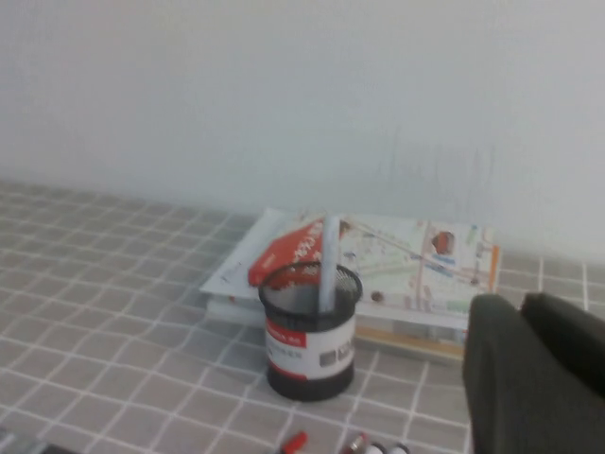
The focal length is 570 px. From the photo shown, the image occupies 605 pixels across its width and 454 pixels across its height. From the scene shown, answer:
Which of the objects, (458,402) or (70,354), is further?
(70,354)

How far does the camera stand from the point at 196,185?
0.899 meters

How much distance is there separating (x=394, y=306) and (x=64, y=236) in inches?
20.39

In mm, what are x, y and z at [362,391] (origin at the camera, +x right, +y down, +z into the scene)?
(62, 145, 528)

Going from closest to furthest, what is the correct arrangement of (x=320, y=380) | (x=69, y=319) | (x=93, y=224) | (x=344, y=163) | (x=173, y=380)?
(x=320, y=380) < (x=173, y=380) < (x=69, y=319) < (x=344, y=163) < (x=93, y=224)

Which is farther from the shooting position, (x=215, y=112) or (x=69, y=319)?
(x=215, y=112)

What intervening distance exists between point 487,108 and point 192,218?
452mm

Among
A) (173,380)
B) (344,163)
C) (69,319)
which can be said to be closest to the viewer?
(173,380)

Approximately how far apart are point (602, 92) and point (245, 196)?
48.7 cm

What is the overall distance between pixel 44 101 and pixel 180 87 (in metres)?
0.266

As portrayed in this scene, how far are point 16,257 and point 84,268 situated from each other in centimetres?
11.3

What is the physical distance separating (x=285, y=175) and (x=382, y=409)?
40.8 cm

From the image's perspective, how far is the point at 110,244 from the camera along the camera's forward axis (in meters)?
0.813

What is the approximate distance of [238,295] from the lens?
1.961 ft

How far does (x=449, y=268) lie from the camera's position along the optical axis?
608 mm

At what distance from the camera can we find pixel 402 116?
0.718 meters

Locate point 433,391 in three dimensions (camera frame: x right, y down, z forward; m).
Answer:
(0.126, 0.144, 0.524)

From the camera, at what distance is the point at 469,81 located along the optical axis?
66.9 cm

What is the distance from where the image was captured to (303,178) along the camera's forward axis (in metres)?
0.814

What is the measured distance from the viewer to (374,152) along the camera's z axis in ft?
2.476

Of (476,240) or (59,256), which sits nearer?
(476,240)

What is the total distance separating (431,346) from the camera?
0.550 metres

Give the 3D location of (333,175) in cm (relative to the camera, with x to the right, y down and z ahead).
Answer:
(5.3, -8.1, 79.3)
